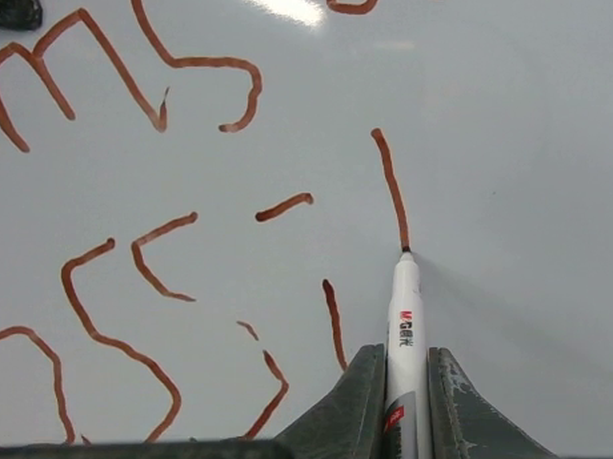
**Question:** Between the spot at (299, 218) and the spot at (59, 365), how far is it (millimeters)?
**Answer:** approximately 99 mm

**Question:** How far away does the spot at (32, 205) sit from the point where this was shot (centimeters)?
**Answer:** approximately 19.3 cm

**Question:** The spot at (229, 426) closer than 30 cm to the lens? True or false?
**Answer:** true

